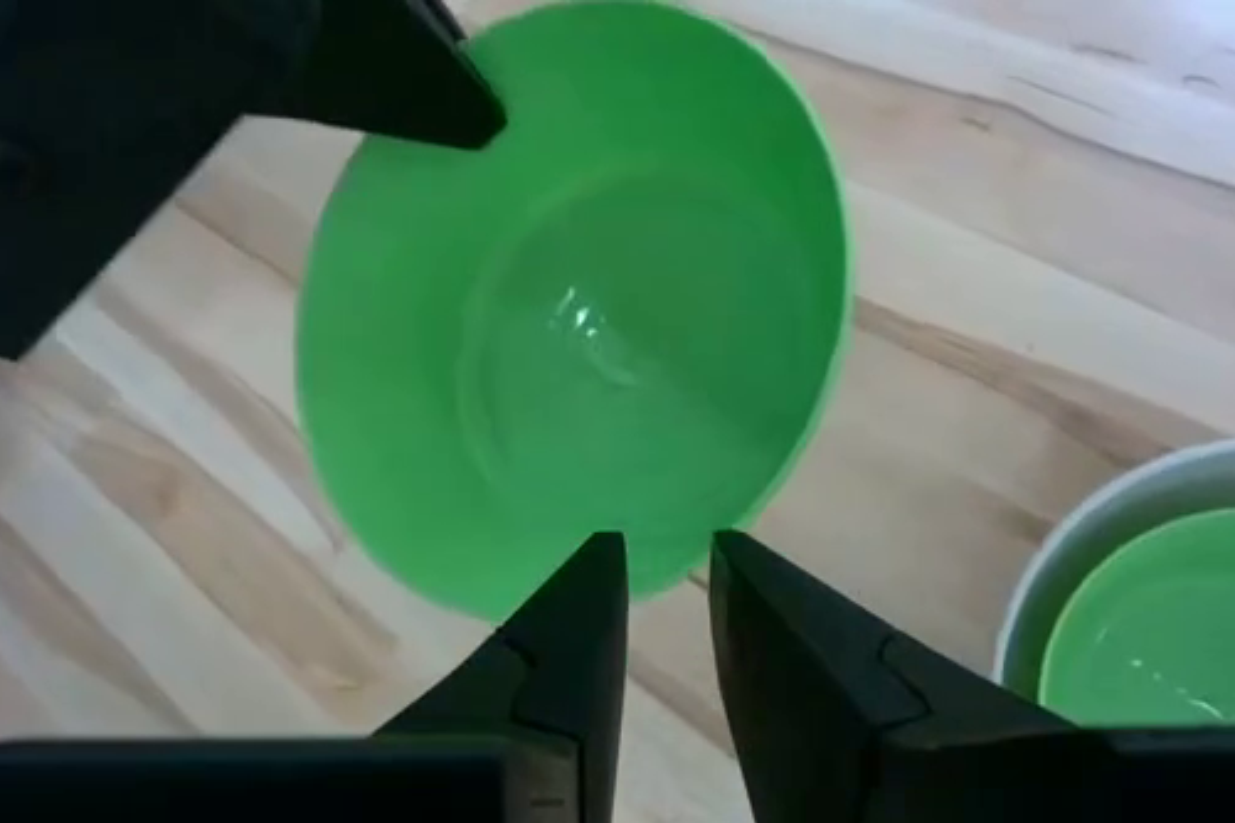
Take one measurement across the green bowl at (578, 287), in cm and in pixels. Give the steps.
True size ≈ 12.1 cm
Opposite edges: (351, 525), (799, 99)
Apparent size = sqrt((799 - 351)^2 + (525 - 99)^2) = 618 px
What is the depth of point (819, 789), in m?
0.068
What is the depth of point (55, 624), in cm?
38.9
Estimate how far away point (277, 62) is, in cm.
7.2
